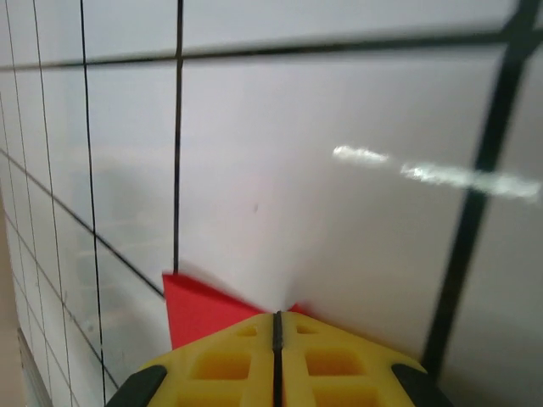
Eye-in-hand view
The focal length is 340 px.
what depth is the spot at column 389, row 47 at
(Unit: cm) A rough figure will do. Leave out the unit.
6
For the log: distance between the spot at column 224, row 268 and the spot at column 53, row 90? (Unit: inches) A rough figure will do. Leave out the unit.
8
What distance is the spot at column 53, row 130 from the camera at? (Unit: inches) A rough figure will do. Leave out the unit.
10
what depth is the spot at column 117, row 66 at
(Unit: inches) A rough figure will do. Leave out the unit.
6
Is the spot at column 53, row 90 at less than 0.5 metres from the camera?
Yep
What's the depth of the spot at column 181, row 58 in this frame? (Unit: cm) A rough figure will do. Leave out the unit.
12
